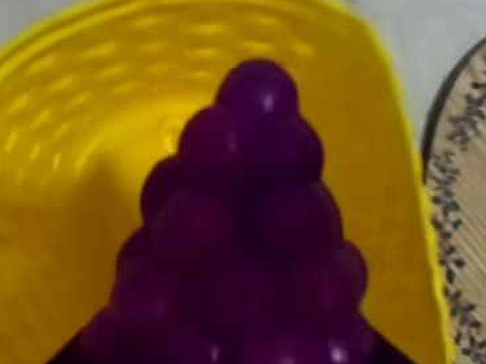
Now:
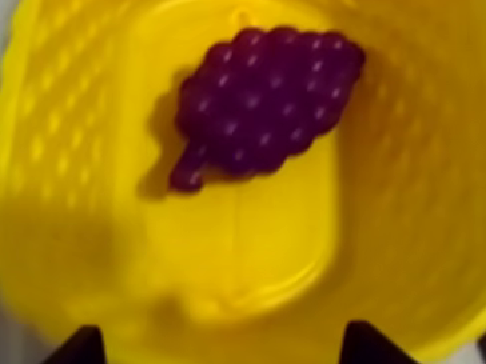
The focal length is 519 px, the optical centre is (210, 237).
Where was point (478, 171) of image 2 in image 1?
[407, 303]
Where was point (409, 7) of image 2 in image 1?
[328, 107]
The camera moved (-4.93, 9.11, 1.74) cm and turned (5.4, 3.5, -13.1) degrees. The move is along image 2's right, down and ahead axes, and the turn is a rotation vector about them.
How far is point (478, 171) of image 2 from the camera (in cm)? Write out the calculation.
In image 1: (407, 303)
Lens distortion: too large to triangulate
Depth by eye: about 19.0 cm
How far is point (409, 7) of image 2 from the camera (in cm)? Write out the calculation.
In image 1: (328, 107)
Lens distortion: too large to triangulate
Depth by eye: about 23.3 cm
